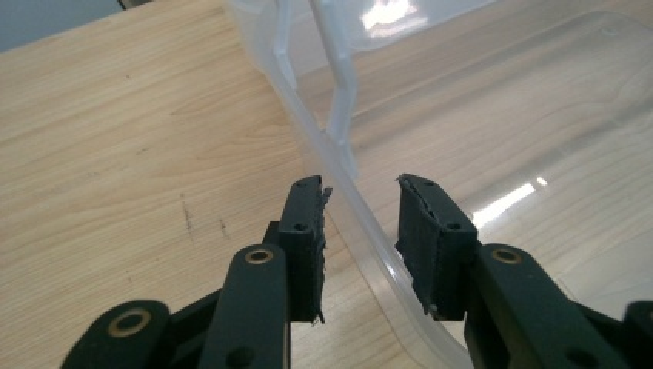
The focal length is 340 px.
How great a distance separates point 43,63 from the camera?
1.070 feet

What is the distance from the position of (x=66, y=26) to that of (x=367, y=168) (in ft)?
4.52

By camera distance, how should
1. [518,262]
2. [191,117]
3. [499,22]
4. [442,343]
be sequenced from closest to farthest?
[518,262] → [442,343] → [191,117] → [499,22]

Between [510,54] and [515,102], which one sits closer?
[515,102]

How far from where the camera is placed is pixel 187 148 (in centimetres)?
25.5

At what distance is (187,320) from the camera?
0.07m

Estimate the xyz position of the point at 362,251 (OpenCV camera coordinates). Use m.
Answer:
(0.021, 0.041, 0.201)

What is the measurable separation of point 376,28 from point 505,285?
293mm

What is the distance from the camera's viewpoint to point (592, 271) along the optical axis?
0.18 meters

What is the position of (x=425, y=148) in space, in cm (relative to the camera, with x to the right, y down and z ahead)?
(6.9, -2.5, 23.4)

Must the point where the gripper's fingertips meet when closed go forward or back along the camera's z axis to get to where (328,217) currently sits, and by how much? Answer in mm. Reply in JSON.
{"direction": "forward", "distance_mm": 101}

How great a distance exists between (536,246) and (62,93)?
0.40 meters

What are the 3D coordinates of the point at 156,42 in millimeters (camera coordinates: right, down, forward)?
(-168, -139, 326)

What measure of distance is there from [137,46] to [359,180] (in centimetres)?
26.5

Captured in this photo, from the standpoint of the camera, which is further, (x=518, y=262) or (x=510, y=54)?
(x=510, y=54)

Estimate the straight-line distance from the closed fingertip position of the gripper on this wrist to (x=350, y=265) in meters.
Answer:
0.09

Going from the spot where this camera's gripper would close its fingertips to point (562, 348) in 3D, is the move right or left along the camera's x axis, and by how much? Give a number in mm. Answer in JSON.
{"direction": "right", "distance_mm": 25}

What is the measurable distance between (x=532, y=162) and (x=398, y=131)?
0.09 m

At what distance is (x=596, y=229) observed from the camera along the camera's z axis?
19.3cm

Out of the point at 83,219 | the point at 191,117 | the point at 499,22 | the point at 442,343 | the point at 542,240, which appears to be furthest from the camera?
the point at 499,22

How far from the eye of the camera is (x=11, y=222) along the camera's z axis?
0.24 m

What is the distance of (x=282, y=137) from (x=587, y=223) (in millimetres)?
204

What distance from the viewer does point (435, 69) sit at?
0.892 feet

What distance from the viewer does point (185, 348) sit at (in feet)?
0.21

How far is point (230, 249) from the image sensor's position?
210mm

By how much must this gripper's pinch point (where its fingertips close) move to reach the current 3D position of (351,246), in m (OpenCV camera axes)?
(0.005, 0.031, 0.090)

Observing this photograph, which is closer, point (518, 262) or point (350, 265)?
point (518, 262)
